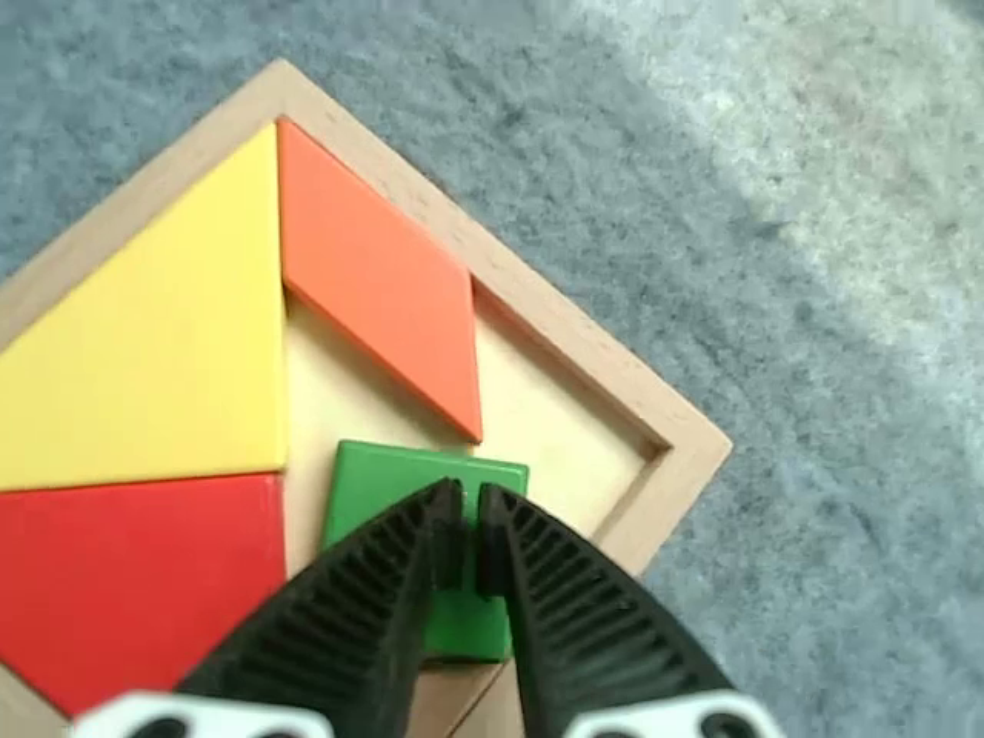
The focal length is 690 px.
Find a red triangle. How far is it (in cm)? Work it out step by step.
Pixel: (140, 571)
Opposite edges: (134, 483), (150, 687)
Size in the image = √((150 − 134)² + (687 − 483)²) = 205 px
Real size ≈ 3.3 cm
Depth = focal length × real size ÷ size in the image = 690 × 3.3 ÷ 205 = 11.1 cm
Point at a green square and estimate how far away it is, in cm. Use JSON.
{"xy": [386, 478], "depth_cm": 12.4}
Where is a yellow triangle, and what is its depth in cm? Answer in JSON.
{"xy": [171, 354], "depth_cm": 12.4}
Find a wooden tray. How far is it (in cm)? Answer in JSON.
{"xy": [677, 446], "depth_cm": 14.0}
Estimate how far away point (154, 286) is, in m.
0.125
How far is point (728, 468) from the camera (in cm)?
14.8
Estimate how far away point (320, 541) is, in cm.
12.6
